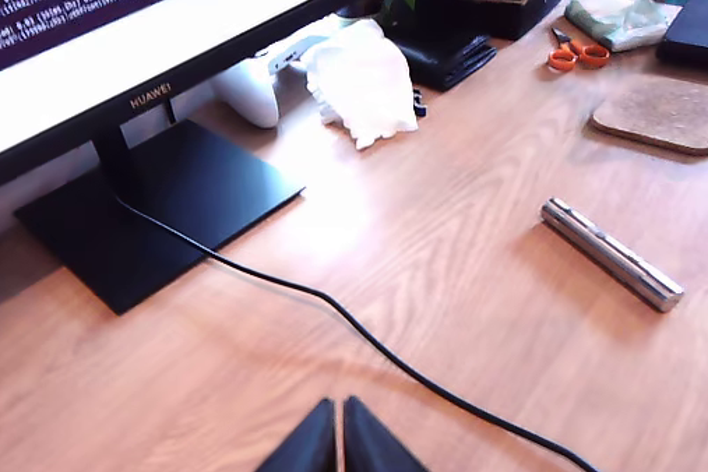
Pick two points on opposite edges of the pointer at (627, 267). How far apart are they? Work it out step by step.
Physical size ≈ 11.0 cm
Edge pixels: (543, 204), (675, 303)
Size in pixels = √((675 - 543)² + (303 - 204)²) = 165 px
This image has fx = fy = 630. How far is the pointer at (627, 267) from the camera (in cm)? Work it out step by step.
Distance from the camera = focal length · physical size / size in pixels = 630 · 11.0 / 165 = 42.0 cm
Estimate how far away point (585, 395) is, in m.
0.351
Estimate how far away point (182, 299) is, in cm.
45.4
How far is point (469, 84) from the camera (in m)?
0.614
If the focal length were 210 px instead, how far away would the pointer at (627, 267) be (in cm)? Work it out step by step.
Distance from the camera = focal length · physical size / size in pixels = 210 · 11.0 / 165 = 14.0 cm
